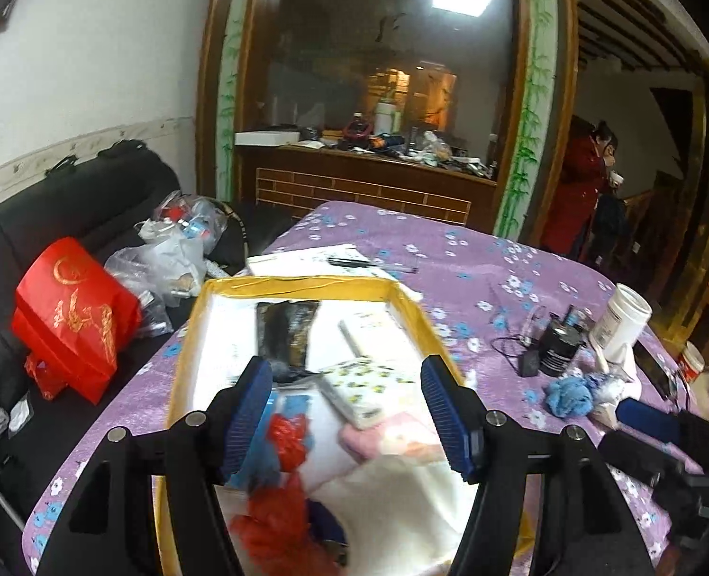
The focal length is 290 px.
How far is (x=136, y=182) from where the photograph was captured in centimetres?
87.4

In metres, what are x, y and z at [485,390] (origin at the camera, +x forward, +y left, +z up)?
(0.275, -0.139, -0.109)

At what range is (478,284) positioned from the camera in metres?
0.472

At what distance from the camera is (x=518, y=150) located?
1.117 metres

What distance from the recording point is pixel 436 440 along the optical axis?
7.65 inches

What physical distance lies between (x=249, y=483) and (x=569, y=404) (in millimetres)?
300

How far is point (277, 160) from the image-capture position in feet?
3.917

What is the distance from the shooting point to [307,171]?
3.900 feet

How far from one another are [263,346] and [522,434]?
0.209 meters

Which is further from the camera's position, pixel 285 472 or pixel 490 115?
pixel 490 115

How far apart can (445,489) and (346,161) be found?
118.7cm

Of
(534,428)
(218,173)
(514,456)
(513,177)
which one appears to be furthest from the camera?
(218,173)

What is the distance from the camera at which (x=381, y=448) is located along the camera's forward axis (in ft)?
0.608

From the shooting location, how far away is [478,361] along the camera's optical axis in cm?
30.6

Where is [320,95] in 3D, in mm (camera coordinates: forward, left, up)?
(1179, 156, 921)

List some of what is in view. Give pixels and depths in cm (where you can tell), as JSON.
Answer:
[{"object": "cable", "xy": [503, 340]}, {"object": "white jar", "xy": [620, 323]}, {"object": "black packet", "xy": [287, 334], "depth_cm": 25.4}, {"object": "white cloth", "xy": [407, 504], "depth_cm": 13.0}, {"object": "pen", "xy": [351, 262], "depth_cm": 45.3}, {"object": "yellow-rimmed box", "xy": [302, 284], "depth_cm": 32.5}]

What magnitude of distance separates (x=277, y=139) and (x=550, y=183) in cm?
124.6

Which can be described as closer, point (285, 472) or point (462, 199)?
point (285, 472)
